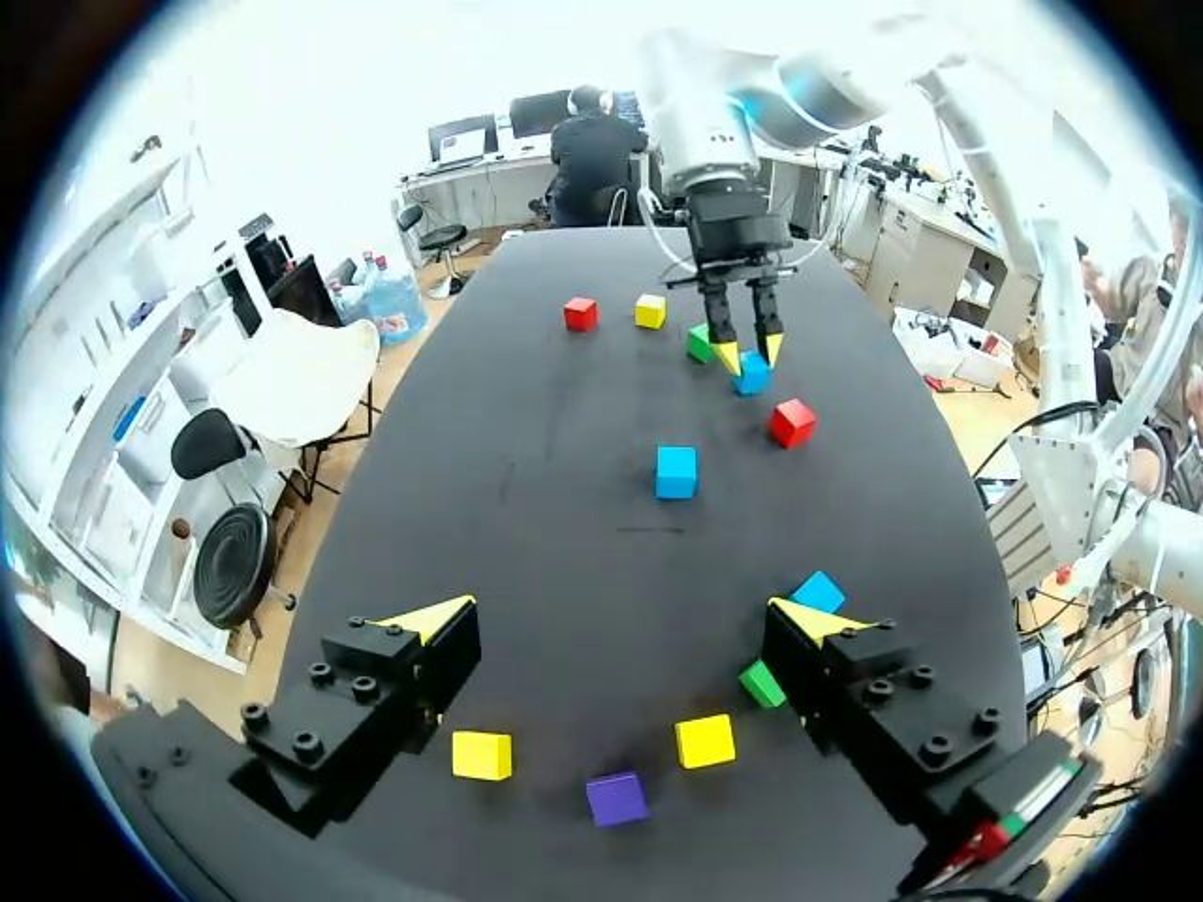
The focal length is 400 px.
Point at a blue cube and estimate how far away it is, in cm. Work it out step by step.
Pixel: (673, 461)
Opposite edges: (676, 446), (676, 498)
Size in pixels = 498 - 446 = 52 px
Real size ≈ 4.2 cm
Distance from the camera = focal length × real size / size in pixels = 400 × 4.2 / 52 = 32.3 cm
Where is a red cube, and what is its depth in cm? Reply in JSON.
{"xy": [792, 423], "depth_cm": 33.1}
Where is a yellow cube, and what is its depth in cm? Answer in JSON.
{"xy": [703, 741], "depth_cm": 18.4}
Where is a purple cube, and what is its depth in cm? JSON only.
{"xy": [615, 797], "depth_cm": 16.4}
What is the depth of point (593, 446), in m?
0.363
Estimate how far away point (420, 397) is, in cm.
41.8
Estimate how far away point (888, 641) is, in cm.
6.3
